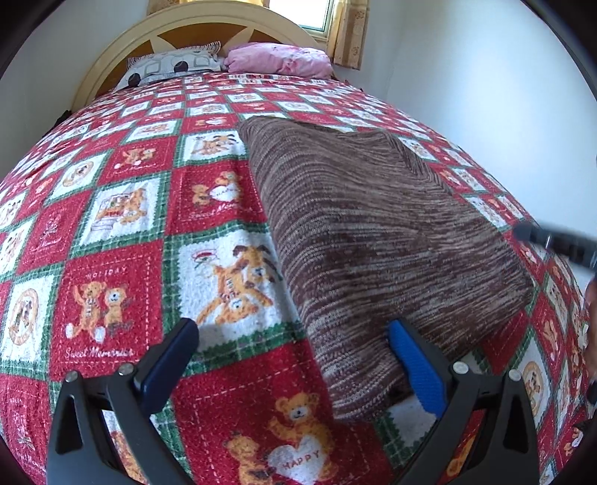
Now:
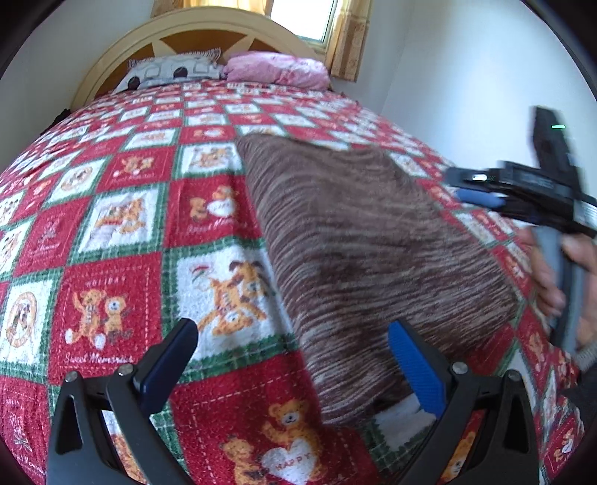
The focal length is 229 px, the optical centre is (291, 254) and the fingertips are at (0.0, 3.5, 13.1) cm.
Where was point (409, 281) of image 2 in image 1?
[426, 263]
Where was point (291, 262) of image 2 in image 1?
[295, 245]
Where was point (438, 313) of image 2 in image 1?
[453, 298]
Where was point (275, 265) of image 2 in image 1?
[279, 249]
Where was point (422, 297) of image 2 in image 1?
[440, 280]
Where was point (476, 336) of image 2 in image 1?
[493, 320]
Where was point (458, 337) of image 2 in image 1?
[474, 322]
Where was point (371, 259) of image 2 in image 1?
[382, 241]
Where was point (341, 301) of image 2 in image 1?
[350, 287]
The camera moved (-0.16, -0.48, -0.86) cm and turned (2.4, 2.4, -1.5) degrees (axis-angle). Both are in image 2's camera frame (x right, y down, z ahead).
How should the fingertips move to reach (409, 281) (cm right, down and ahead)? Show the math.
In image 1: (426, 263)
Lens distortion: too large to triangulate
Estimated depth ≈ 13.5 cm
Right of the camera ≈ 7.7 cm
Down from the camera ≈ 1.8 cm
Offset = (right, down, depth) − fingertips = (7.7, 1.8, 13.5) − (0.0, 3.5, 13.1) = (7.7, -1.7, 0.4) cm
Between the fingers? no
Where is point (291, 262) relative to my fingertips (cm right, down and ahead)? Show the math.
In image 1: (295, 245)
Lens distortion: small
Corrected for the turn = (295, 245) rotated by (-2.4, -2.4, 1.5) degrees = (286, 255)
Shift in y = 255 − 262 = -7 px, too small to triangulate
Estimated depth ≈ 12.4 cm
Right of the camera = (x − centre x) × depth / focal length = (291 − 291) × 12.4 / 229 = 0.0 cm
Down from the camera = (y − centre y) × depth / focal length = (262 − 254) × 12.4 / 229 = 0.4 cm
Offset = (right, down, depth) − fingertips = (0.0, 0.4, 12.4) − (0.0, 3.5, 13.1) = (0.0, -3.1, -0.7) cm
Between the fingers? no
